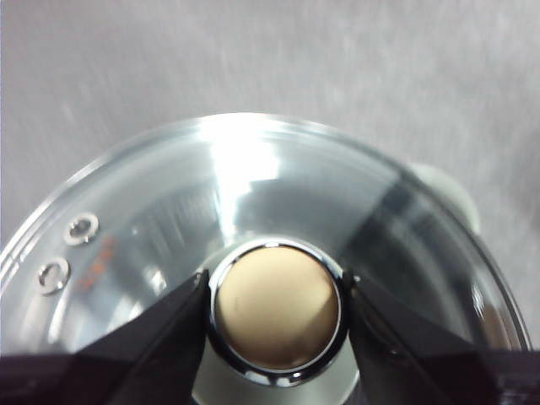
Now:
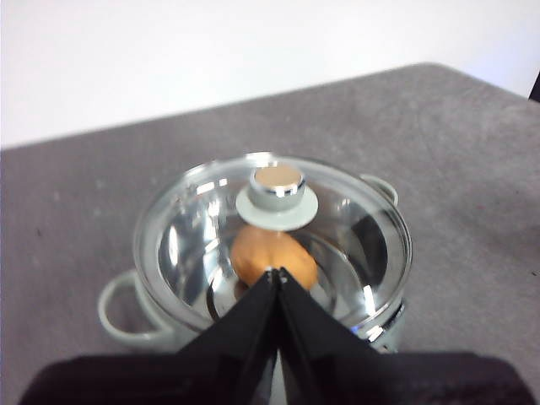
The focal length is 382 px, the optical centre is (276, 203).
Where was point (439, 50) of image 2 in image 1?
out of view
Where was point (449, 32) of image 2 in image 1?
out of view
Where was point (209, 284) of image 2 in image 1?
hidden
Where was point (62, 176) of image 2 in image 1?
out of view
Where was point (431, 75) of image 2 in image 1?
out of view
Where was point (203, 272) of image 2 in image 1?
hidden
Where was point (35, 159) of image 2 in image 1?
out of view
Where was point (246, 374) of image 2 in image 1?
on the gripper
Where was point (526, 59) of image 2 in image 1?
out of view
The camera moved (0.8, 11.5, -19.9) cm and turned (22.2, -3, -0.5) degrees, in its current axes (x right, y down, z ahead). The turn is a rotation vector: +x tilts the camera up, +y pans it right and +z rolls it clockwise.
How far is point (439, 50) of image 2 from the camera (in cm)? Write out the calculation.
In image 1: out of view, so can't triangulate
Depth ≈ 114.1 cm
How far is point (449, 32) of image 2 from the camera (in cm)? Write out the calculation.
In image 1: out of view, so can't triangulate
Depth ≈ 112.2 cm
